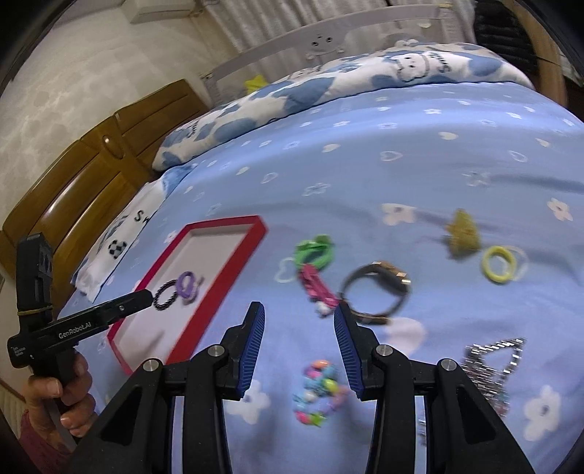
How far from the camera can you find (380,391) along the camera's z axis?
0.061 meters

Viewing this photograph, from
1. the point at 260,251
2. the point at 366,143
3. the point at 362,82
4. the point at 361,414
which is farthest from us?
the point at 362,82

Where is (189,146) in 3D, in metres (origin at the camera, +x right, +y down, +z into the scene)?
(-0.560, -0.542, 0.994)

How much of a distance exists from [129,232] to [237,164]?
463 millimetres

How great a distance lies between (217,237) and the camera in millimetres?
381

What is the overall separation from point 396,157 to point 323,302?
0.274m

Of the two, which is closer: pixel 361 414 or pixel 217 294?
pixel 361 414

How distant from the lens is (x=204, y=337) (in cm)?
23.3

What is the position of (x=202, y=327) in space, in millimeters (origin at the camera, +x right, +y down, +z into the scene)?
(-109, 91, 233)

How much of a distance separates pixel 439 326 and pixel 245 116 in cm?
102.7

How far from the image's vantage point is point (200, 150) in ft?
3.206

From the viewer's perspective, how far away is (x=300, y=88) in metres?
0.763

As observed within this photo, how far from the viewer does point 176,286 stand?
28.5 cm

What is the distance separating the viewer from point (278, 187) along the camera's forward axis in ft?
1.337

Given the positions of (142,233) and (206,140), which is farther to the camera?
(206,140)

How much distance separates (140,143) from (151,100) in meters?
0.375

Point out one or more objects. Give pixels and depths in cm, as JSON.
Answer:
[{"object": "watch", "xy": [376, 292], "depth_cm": 19.4}, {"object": "tray", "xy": [226, 275], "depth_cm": 26.8}]

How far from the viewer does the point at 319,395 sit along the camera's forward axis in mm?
145
